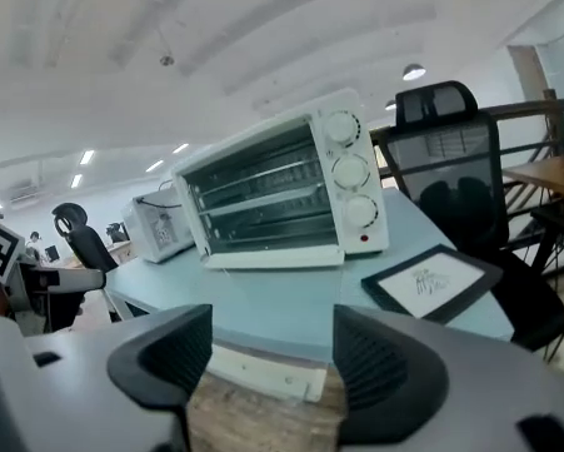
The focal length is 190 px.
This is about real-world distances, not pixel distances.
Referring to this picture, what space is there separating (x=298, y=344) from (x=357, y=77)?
5.71 m

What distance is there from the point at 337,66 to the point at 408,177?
4.56 m

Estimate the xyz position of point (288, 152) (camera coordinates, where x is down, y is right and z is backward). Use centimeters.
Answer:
(-13.1, 1.2, -31.9)

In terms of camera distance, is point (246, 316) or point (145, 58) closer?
point (246, 316)

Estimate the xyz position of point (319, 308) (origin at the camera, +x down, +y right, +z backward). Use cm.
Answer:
(10.6, 4.9, -23.3)

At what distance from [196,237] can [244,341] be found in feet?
0.94

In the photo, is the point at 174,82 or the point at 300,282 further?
the point at 174,82

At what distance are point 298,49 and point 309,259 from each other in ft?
14.55

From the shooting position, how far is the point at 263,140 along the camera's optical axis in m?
0.30

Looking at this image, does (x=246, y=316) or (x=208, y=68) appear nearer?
(x=246, y=316)

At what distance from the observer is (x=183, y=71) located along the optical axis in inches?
109.01

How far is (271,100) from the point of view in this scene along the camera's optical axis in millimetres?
4481

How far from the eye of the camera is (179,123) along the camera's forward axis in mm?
3061

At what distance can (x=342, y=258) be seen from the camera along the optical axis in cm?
29.0

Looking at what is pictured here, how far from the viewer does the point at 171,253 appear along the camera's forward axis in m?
0.61

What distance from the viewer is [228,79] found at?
3.37 meters

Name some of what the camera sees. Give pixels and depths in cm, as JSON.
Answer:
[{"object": "oven", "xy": [283, 190], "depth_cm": 33.7}]

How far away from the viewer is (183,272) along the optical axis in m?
0.47
